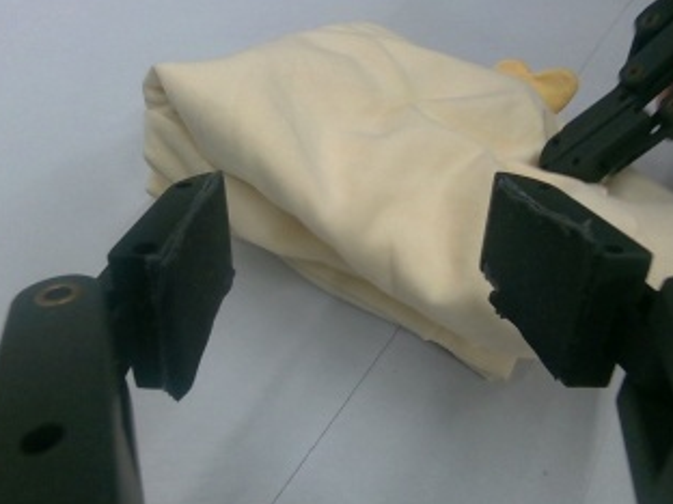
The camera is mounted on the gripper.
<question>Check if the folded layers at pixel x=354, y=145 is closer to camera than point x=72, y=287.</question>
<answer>no</answer>
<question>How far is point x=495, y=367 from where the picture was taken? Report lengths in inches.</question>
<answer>7</answer>
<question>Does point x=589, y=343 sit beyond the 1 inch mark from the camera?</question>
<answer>yes</answer>
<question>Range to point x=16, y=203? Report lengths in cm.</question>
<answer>19</answer>
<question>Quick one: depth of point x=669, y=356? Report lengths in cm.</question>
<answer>7</answer>
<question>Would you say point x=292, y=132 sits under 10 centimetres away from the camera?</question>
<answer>no</answer>
